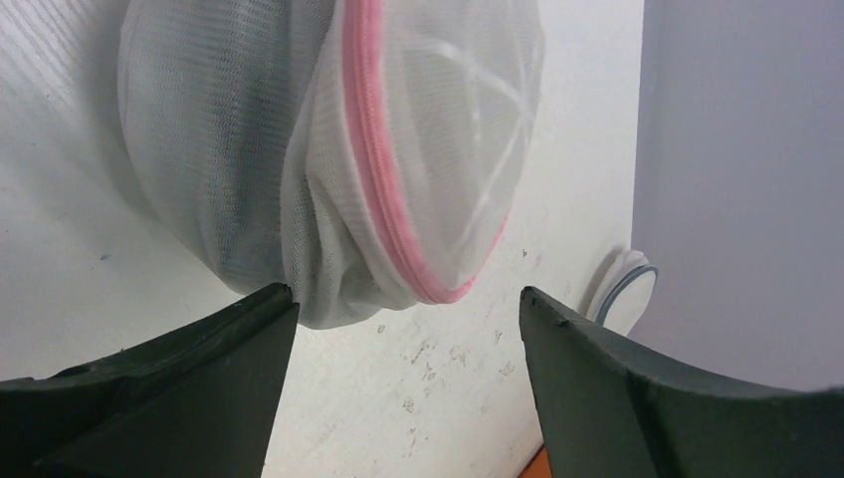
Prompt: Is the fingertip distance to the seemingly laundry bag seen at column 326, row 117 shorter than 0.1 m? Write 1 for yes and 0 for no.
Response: 1

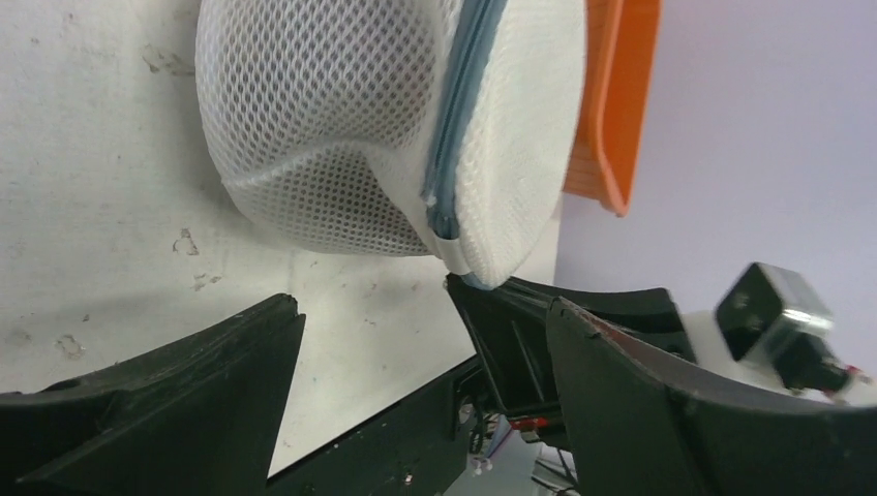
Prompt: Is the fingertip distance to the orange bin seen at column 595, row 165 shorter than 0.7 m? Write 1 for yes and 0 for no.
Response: 1

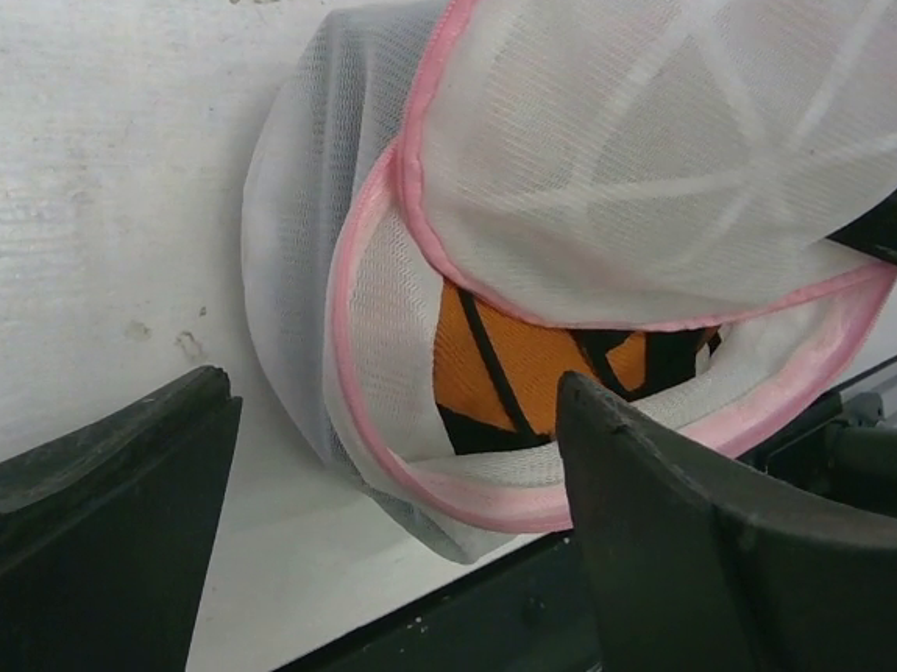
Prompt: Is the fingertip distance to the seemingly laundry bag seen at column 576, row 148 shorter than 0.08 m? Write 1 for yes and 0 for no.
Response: 1

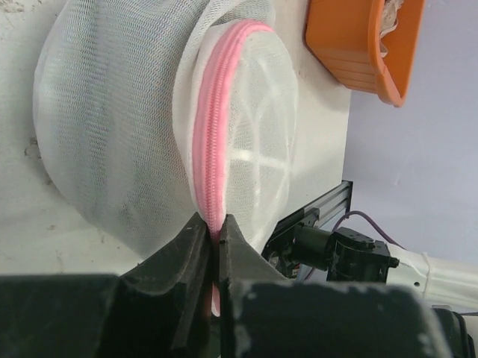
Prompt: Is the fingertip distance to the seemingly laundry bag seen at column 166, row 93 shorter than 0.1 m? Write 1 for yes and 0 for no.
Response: 1

